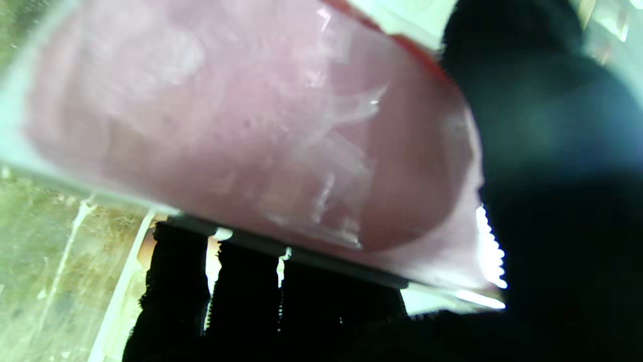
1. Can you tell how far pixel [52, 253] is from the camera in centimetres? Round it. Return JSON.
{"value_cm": 19}
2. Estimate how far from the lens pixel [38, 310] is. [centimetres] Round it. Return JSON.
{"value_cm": 20}
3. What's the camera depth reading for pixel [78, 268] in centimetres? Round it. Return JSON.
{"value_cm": 24}
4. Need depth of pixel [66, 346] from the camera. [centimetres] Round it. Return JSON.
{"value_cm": 27}
